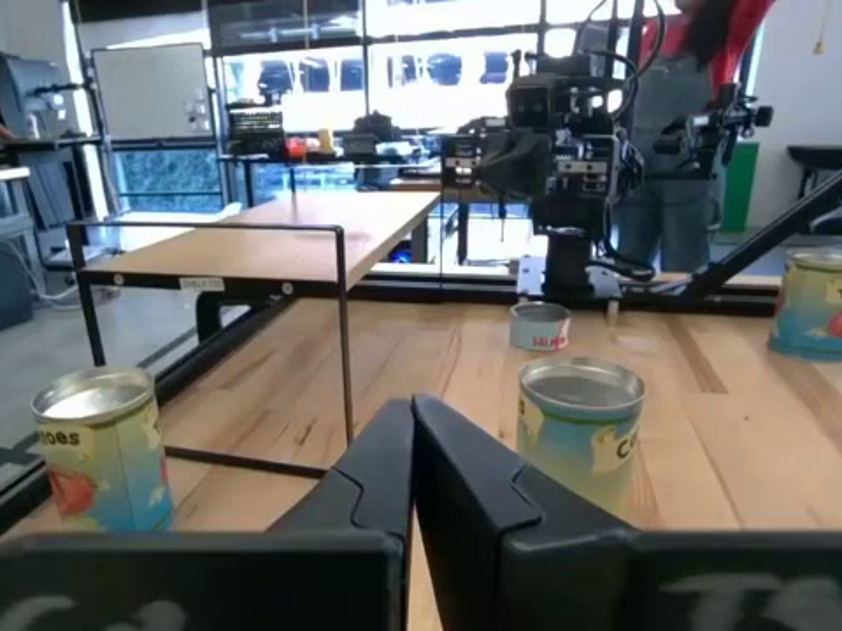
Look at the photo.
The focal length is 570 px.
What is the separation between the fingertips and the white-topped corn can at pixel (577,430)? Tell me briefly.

The white-topped corn can at pixel (577,430) sits 219 mm from the gripper's fingertips.

